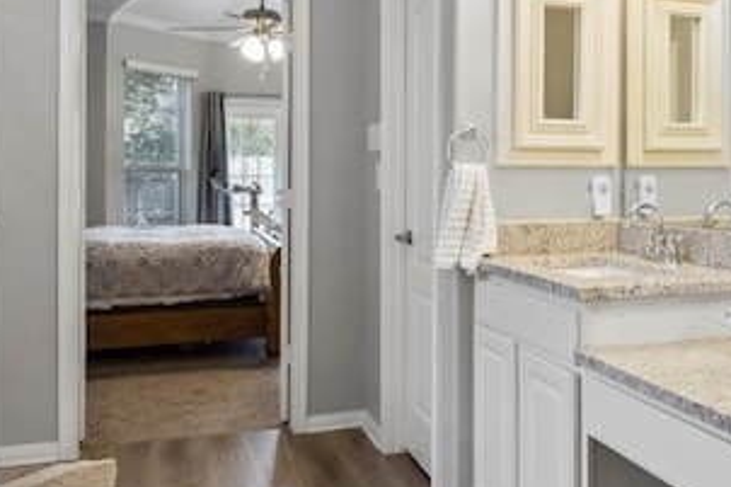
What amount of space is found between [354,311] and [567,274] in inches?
68.7

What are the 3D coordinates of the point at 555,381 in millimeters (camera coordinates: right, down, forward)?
(490, 352, 1962)

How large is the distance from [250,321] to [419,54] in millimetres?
2559

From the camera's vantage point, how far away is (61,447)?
3.48 meters

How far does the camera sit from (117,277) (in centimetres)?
493

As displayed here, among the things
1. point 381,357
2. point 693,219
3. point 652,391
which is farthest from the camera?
point 381,357

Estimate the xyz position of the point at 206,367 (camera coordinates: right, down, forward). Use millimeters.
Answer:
(-956, 758, 4977)

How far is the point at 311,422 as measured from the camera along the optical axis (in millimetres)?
3729

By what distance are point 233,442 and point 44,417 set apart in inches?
31.0

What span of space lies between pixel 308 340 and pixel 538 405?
5.95ft

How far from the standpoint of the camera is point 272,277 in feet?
16.3

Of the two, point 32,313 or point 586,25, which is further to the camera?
point 32,313

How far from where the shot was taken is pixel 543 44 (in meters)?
2.55

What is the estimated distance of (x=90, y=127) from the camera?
290 inches

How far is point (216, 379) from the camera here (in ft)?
15.4

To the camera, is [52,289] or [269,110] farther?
[269,110]

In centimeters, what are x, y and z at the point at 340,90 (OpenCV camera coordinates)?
(-11, -72, 370)

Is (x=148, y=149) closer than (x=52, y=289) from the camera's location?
No

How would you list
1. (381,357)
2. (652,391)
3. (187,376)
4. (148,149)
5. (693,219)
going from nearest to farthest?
(652,391), (693,219), (381,357), (187,376), (148,149)

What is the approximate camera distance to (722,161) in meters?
2.19

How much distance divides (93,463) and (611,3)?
274cm

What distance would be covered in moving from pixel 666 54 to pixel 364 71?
163 centimetres

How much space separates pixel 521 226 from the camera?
8.39 ft
